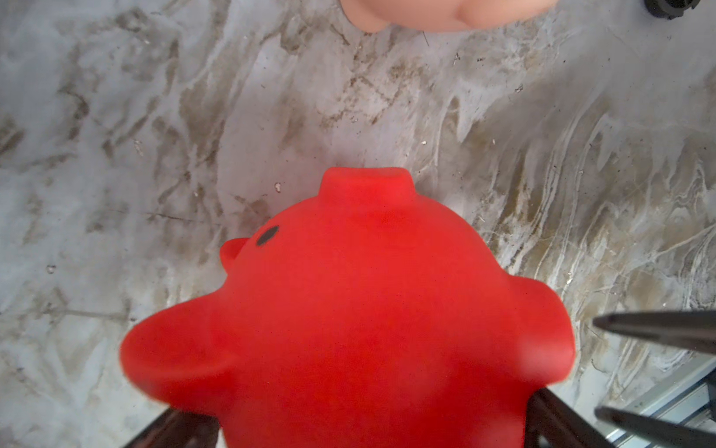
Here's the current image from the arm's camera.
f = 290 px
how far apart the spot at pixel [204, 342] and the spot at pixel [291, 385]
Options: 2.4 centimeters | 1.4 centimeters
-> 2.4 centimeters
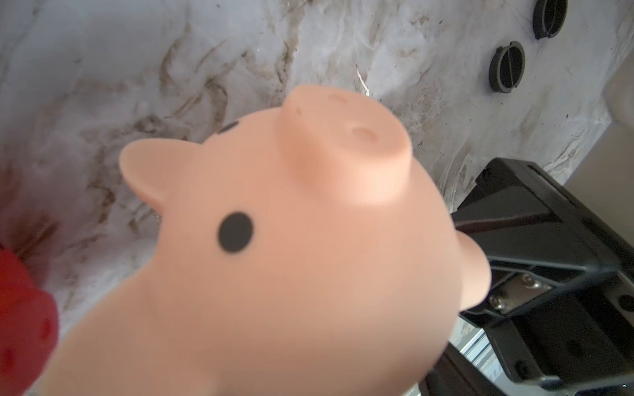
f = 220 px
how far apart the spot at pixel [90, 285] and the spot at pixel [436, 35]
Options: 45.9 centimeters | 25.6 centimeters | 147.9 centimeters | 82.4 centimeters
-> 25.6 centimeters
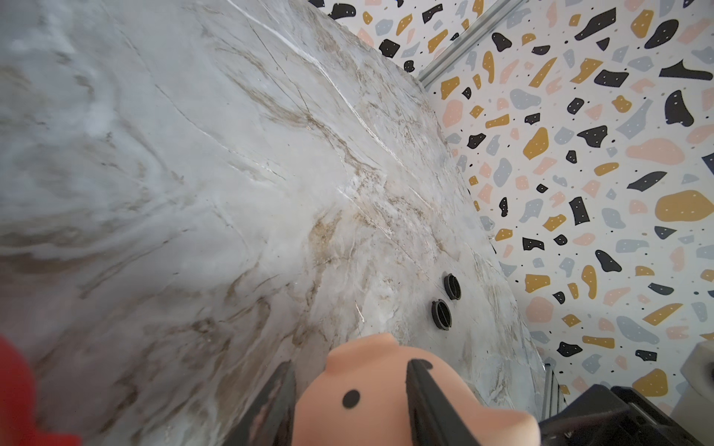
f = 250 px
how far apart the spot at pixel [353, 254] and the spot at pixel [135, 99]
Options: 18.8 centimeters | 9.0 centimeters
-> 18.8 centimeters
